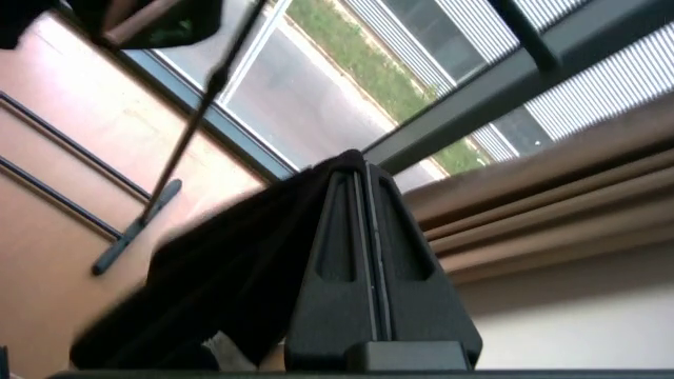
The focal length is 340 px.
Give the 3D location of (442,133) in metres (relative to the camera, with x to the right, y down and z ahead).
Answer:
(0.295, -0.158, 0.933)

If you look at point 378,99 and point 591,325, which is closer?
point 591,325

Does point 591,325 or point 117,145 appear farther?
point 117,145

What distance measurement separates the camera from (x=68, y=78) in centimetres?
113.3

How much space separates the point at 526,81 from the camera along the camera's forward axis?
76.4cm

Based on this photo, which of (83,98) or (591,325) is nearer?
(591,325)

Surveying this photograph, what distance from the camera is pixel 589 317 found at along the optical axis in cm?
82.7

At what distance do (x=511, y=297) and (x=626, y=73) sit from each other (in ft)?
2.155

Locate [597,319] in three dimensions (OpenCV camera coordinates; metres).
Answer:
(0.631, 0.309, 0.812)

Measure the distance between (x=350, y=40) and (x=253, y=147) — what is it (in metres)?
0.636

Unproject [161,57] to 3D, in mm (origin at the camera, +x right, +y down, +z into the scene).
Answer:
(-664, -512, 1295)

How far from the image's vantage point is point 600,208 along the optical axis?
2.551ft

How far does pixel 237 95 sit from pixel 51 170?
687mm

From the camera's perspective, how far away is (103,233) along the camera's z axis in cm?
107.4

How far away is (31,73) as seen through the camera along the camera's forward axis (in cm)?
107.6

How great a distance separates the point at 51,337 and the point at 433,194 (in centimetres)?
118.1

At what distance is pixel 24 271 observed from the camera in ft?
3.071

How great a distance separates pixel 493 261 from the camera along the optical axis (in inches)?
37.89

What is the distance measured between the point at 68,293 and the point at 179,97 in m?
0.751

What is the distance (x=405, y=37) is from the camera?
0.982 meters

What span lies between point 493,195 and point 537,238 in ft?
0.503
